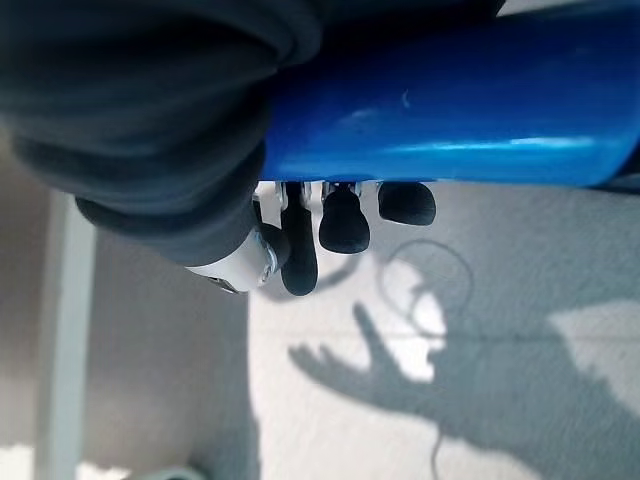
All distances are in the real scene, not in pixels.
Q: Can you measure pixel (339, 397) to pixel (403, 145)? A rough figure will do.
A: 429 mm
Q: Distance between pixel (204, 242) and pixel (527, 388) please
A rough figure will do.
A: 470 mm
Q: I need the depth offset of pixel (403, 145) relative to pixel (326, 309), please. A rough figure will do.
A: -380 mm
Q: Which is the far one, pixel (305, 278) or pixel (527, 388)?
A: pixel (527, 388)
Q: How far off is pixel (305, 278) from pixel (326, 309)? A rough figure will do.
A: 309 mm
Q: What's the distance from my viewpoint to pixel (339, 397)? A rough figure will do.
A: 440 mm
